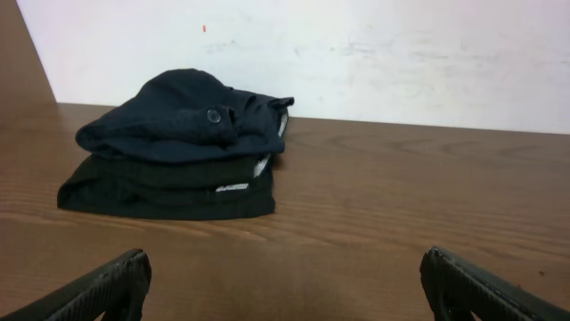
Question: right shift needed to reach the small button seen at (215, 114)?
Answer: no

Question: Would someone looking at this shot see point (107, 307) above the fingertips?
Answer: No.

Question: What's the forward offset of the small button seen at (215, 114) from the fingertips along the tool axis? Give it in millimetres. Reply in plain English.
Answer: Counting only the direction the gripper points, the small button seen at (215, 114) is ahead of the jaw tips by 283 millimetres.

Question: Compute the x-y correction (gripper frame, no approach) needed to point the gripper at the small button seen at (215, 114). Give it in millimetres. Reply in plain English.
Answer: The sideways and vertical offset from the gripper's axis to the small button seen at (215, 114) is 91 millimetres left and 36 millimetres down.

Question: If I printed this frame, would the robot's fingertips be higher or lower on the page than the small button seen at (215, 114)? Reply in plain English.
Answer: The robot's fingertips are lower in the frame.

